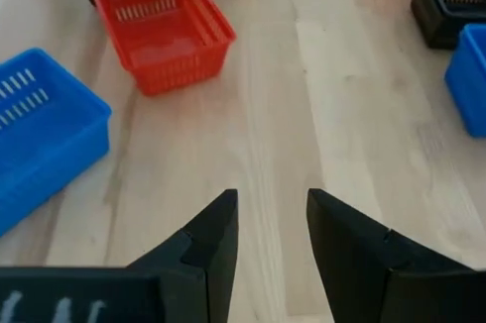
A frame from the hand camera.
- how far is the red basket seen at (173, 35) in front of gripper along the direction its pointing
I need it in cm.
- 31.5 cm
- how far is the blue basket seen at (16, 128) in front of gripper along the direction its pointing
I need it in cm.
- 19.4 cm
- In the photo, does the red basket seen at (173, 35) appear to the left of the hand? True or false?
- True
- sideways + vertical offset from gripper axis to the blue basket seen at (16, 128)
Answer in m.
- 0.228 m to the left / 0.035 m down
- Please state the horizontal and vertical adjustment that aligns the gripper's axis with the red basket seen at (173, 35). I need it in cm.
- 9.6 cm to the left / 4.5 cm up
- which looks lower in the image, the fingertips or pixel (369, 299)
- Pixel (369, 299)
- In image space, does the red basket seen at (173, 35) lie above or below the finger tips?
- Above
